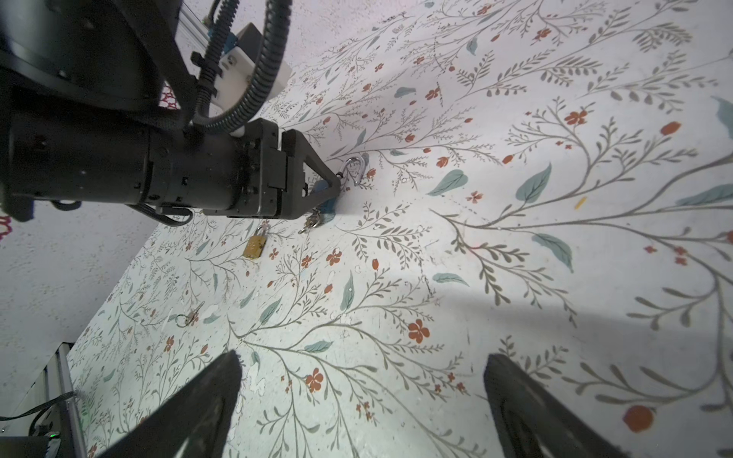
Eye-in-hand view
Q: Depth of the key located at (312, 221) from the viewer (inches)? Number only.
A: 11.2
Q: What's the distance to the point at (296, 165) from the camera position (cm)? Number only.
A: 20.8
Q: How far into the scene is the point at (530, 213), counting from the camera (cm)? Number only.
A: 17.1
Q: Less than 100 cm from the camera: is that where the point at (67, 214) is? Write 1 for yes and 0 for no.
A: 1
